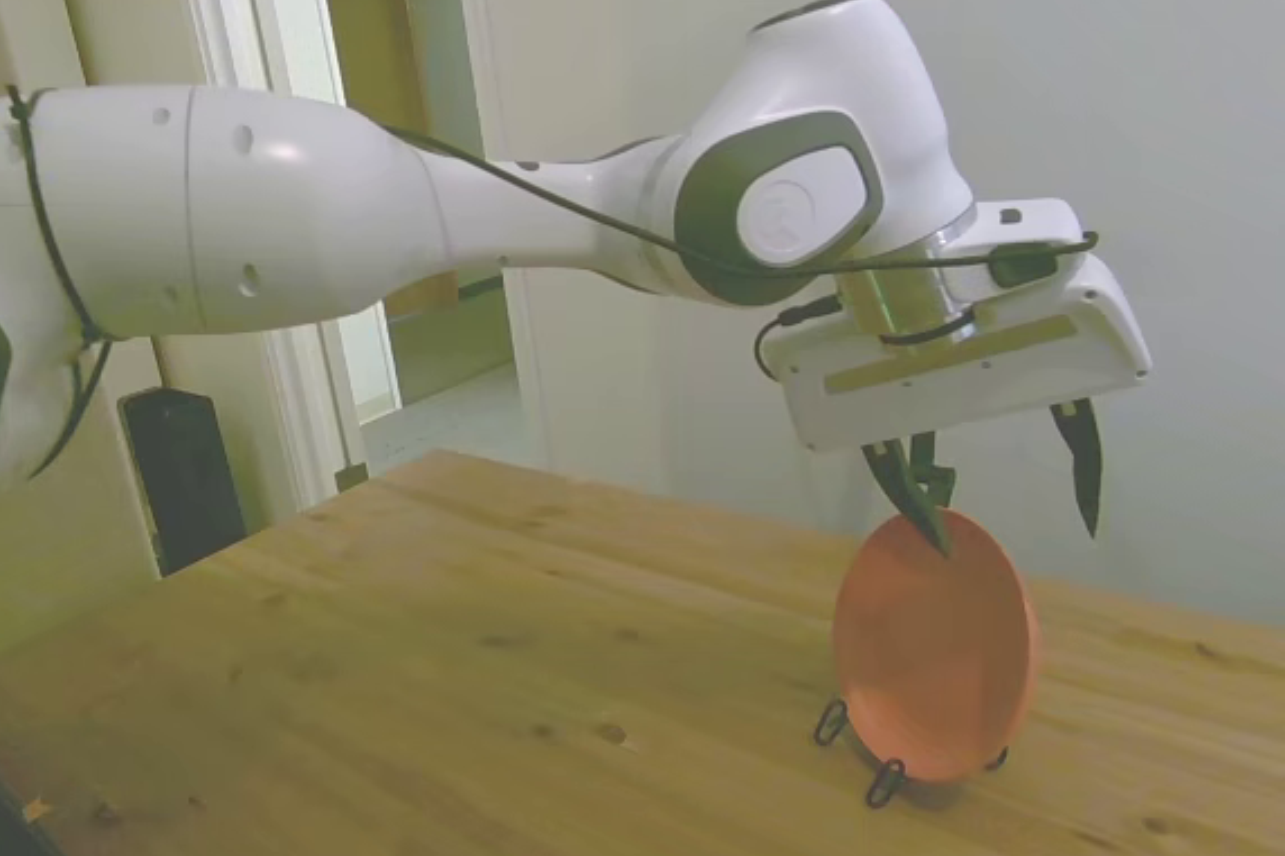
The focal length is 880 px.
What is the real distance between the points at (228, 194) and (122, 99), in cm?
6.1
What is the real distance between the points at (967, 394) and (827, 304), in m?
0.093
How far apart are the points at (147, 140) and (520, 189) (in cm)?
21.0
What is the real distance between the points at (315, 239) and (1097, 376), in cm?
40.7
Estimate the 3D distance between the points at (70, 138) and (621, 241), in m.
0.272
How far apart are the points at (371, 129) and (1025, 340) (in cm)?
36.0
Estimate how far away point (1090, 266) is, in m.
0.451
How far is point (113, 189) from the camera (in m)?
0.339
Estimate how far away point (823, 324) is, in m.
0.536
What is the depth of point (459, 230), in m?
0.487
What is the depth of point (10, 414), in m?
0.353
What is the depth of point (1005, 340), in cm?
48.6
